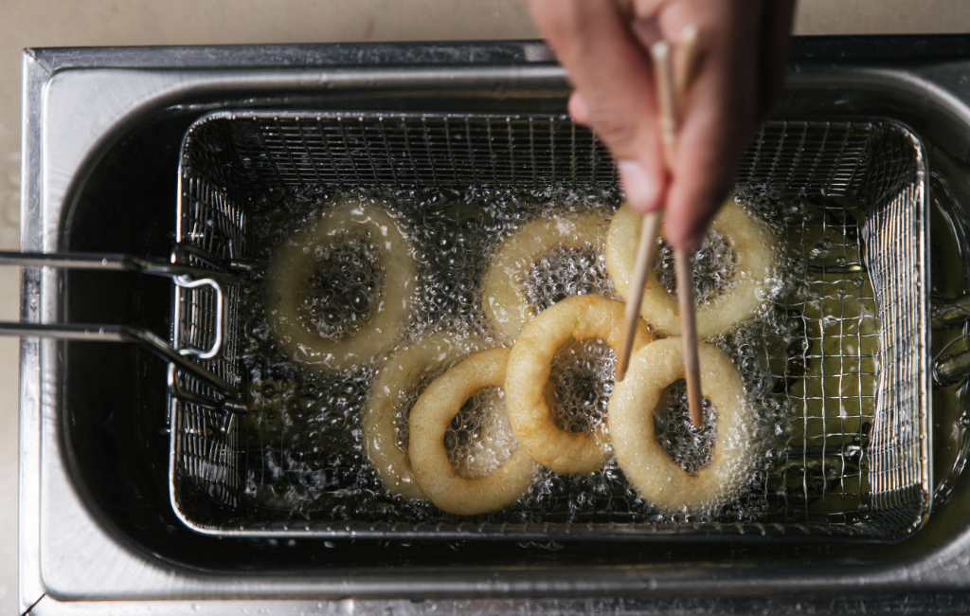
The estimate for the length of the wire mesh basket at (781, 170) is 367 mm.
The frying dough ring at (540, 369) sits 411 mm from the camera.
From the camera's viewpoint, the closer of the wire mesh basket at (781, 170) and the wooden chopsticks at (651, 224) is the wooden chopsticks.
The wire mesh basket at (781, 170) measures 190 mm across.
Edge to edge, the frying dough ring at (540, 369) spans 70 mm.
